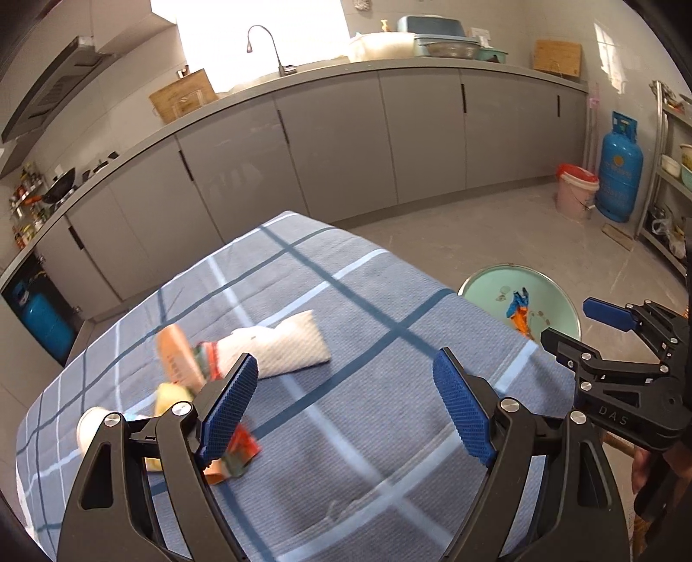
Compare the depth of the blue checked tablecloth at pixel (368, 302) and the spot at (517, 239). Which is farther? The spot at (517, 239).
The spot at (359, 433) — depth (millimetres)? Roughly is fine. 178 mm.
distance from camera to the spot at (365, 271) (millimetres)? Roughly is fine. 307 mm.
